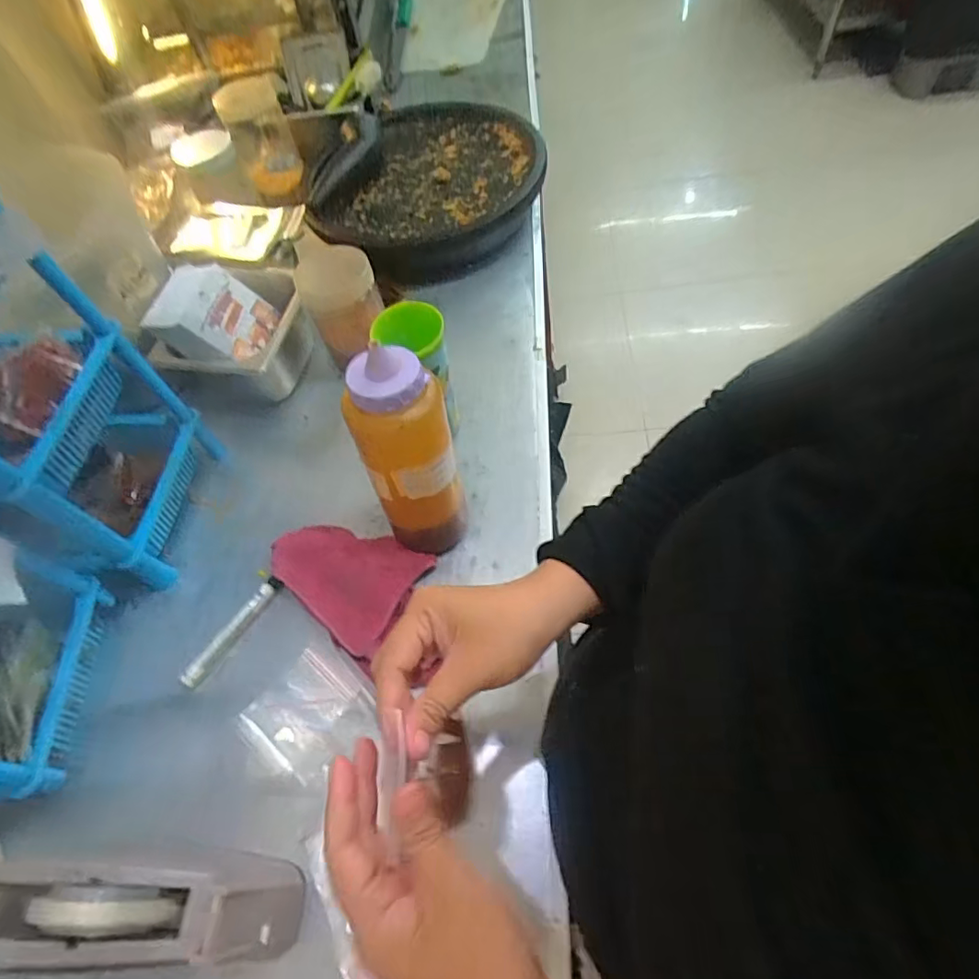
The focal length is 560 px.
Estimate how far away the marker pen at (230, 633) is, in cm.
57.0
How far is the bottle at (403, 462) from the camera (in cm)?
51.6
